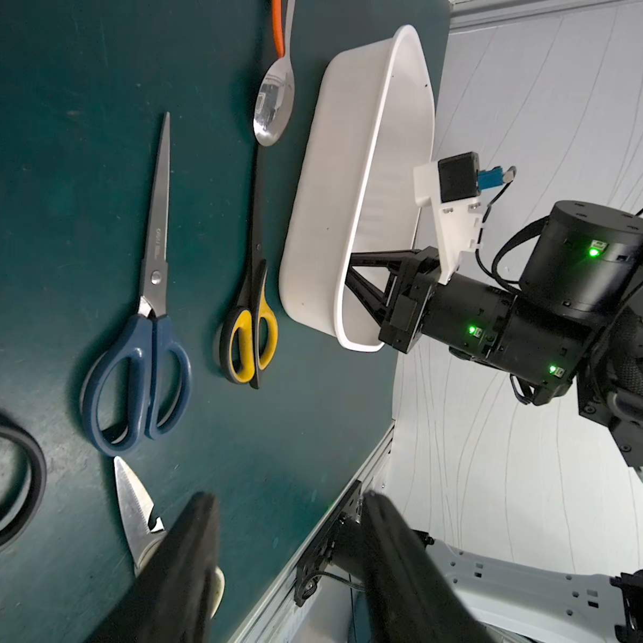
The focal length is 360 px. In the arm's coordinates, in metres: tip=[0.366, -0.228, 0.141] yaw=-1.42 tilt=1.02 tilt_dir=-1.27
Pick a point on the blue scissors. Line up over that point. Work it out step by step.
Blue scissors: at (145, 344)
Where the gripper would land: (47, 380)
Gap right in the image ~ 0.043 m
Gap up in the image ~ 0.002 m
Image right, in the arm's axes = (cos(yaw), sin(yaw)) = (cos(-1.42), sin(-1.42)) = (0.150, -0.989)
Image up, in the arm's axes = (-sin(yaw), cos(yaw)) = (0.989, 0.150)
Move = gap right * image right + gap up * image up = 0.043 * (0.150, -0.989) + 0.002 * (0.989, 0.150) = (0.008, -0.042) m
Target = tip + move = (0.366, -0.228) + (0.008, -0.042) = (0.374, -0.270) m
Distance to move = sqrt(0.008**2 + (-0.042)**2) = 0.043 m
Already lined up (within 0.02 m)? 0.043 >= 0.02, so no
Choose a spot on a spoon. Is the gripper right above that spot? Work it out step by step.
Spoon: at (274, 103)
Where the gripper would land: (47, 380)
Gap right in the image ~ 0.160 m
Gap up in the image ~ 0.122 m
Image right, in the arm's axes = (cos(yaw), sin(yaw)) = (cos(-1.42), sin(-1.42)) = (0.150, -0.989)
Image up, in the arm's axes = (-sin(yaw), cos(yaw)) = (0.989, 0.150)
Move = gap right * image right + gap up * image up = 0.160 * (0.150, -0.989) + 0.122 * (0.989, 0.150) = (0.145, -0.140) m
Target = tip + move = (0.366, -0.228) + (0.145, -0.140) = (0.511, -0.368) m
Distance to move = sqrt(0.145**2 + (-0.140)**2) = 0.202 m
Lined up (within 0.02 m)? 0.202 >= 0.02, so no
